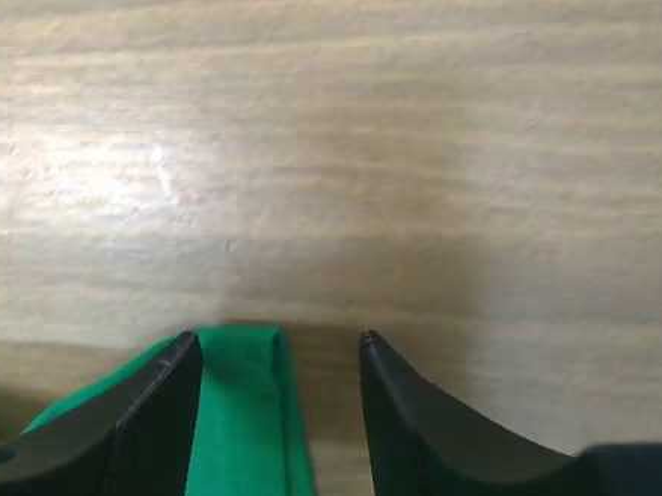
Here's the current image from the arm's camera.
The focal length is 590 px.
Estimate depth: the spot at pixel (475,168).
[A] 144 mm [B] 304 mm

[A] 144 mm

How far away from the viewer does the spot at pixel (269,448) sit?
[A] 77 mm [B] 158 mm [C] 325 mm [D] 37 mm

[B] 158 mm

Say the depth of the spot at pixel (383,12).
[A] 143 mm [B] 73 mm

[A] 143 mm

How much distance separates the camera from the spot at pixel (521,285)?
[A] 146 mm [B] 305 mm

[A] 146 mm

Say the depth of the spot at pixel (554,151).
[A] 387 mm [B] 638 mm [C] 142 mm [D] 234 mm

[C] 142 mm

